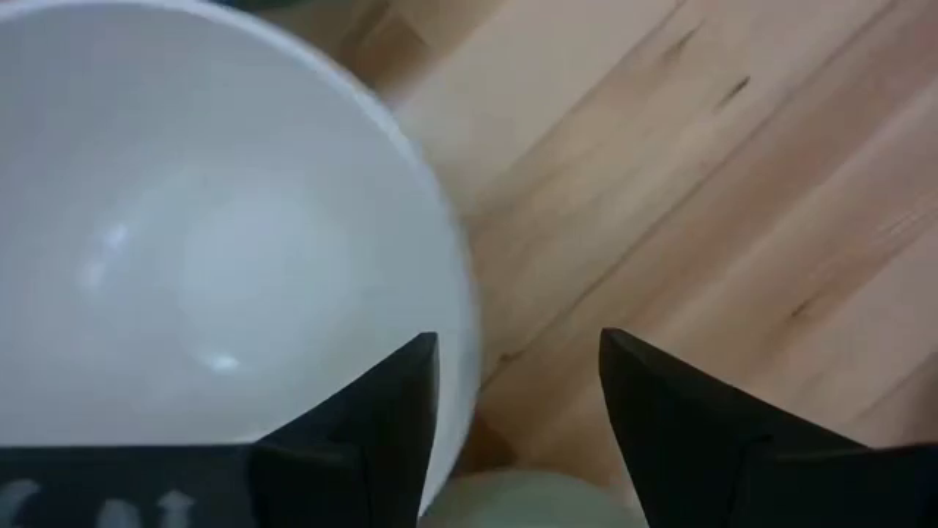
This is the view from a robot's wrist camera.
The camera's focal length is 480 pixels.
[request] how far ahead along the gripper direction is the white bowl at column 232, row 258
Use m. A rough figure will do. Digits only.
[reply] 0.07
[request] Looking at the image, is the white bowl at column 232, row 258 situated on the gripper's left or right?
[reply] left
